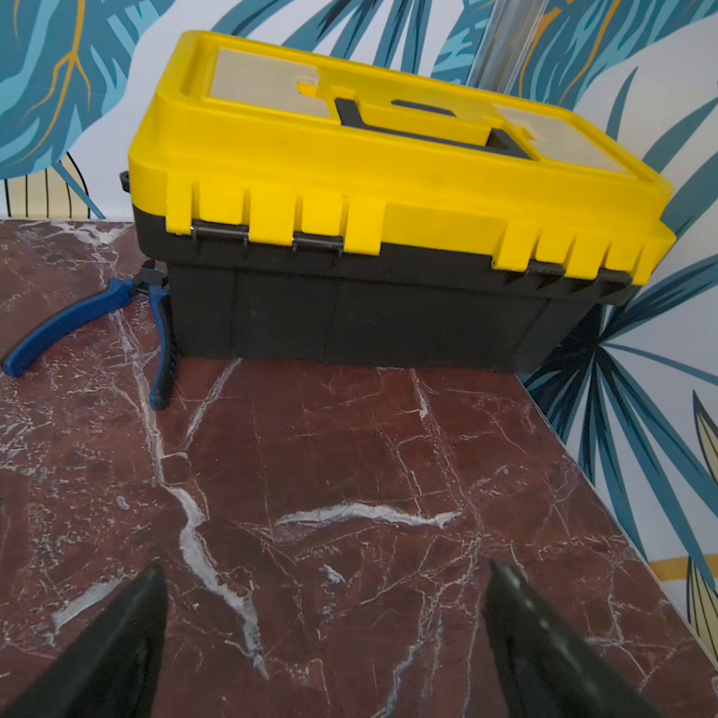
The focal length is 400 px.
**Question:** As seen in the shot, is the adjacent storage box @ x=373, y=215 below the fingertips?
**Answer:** No.

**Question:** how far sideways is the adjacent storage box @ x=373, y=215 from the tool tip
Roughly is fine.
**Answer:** 1 inch to the right.

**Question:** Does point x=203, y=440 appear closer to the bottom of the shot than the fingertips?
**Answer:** No.

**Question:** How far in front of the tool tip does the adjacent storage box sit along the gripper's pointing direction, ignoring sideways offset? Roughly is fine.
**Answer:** 7 inches.

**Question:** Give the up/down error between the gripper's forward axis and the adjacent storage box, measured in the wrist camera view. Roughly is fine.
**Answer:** 2 inches up.

